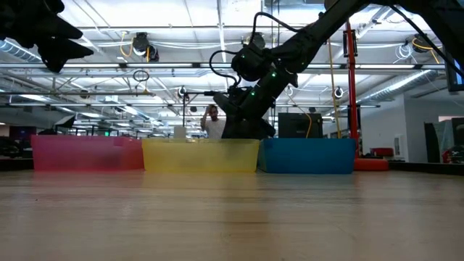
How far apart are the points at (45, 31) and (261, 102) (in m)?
0.389
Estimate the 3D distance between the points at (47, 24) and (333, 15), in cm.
50.3
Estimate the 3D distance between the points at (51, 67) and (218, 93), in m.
0.315
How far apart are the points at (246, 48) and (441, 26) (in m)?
0.358
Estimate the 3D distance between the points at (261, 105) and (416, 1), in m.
0.342
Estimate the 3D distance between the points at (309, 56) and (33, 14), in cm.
48.5
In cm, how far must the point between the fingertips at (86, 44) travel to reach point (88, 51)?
2.2
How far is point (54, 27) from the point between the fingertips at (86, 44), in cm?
4.7
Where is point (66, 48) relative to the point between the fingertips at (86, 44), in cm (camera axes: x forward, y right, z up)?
1.8, -4.7, -0.1
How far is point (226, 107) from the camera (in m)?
0.473
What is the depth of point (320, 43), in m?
0.493
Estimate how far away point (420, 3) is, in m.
0.433
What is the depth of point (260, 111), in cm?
52.2
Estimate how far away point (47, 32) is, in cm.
35.8
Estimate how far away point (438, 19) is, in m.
0.414
